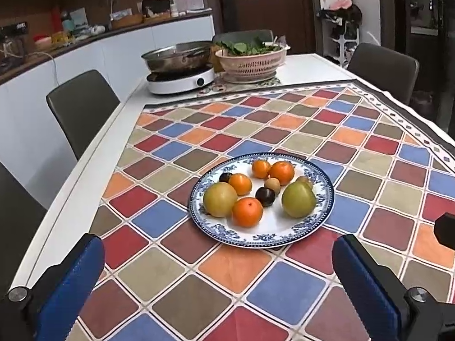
> What's the grasp width for the orange located at (247, 210)? Use cm.
4.1
> Work out how far the orange located at (247, 210) is from the camera's viewpoint. Use cm.
35.6
> Could you work out the distance between the orange located at (247, 210) and the blue-and-white plate located at (275, 230)? Use cm.
4.7
